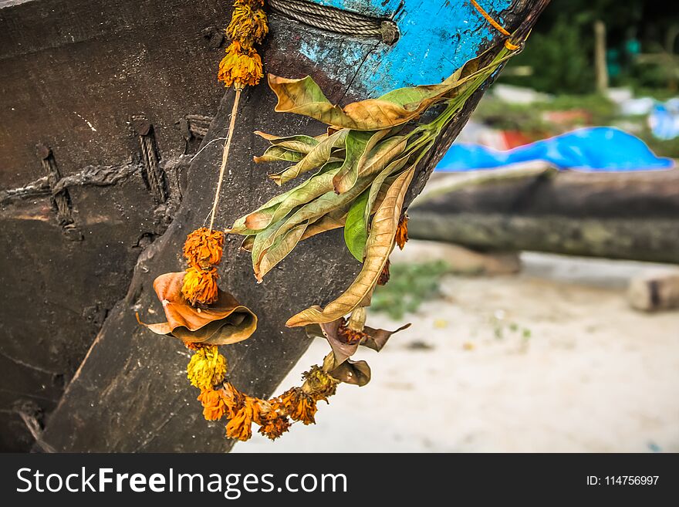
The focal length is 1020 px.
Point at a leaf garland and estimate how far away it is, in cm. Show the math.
Location: (349, 174)
Opposite edges: (259, 281), (502, 49)
Size in the image = √((502 - 259)² + (281 - 49)²) = 336 px
Actual size ≈ 32.5 cm
Distance from the camera = focal length × actual size / size in the image = 1020 × 32.5 / 336 = 98.7 cm
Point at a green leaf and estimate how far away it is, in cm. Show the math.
Location: (382, 106)
Opposite edges: (278, 110), (509, 55)
Size in the image = √((509 - 278)² + (110 - 55)²) = 237 px
Actual size ≈ 22.2 cm
Distance from the camera = focal length × actual size / size in the image = 1020 × 22.2 / 237 = 95.5 cm
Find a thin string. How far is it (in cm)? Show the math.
Location: (224, 154)
Opposite edges: (211, 230), (238, 89)
Size in the image = √((238 - 211)² + (230 - 89)²) = 144 px
Actual size ≈ 14.8 cm
Distance from the camera = focal length × actual size / size in the image = 1020 × 14.8 / 144 = 104.8 cm
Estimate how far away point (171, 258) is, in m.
1.168
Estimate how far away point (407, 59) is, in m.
1.016
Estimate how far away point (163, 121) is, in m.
1.152
